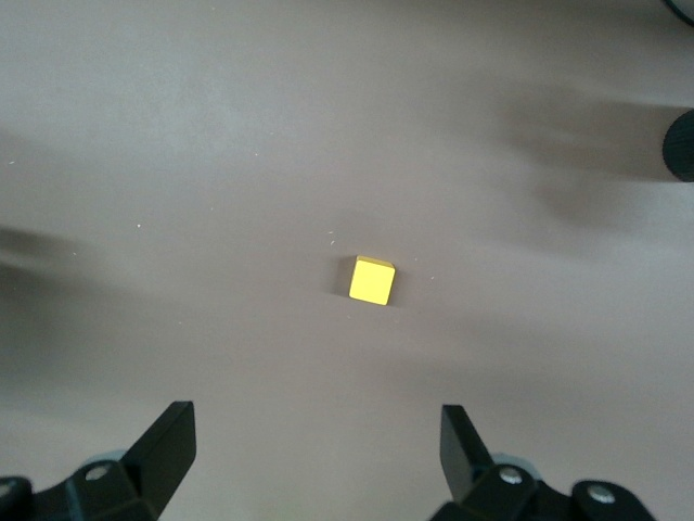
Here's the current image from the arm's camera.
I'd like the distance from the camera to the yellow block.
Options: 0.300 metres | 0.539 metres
0.539 metres
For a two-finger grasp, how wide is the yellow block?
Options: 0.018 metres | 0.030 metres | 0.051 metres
0.051 metres
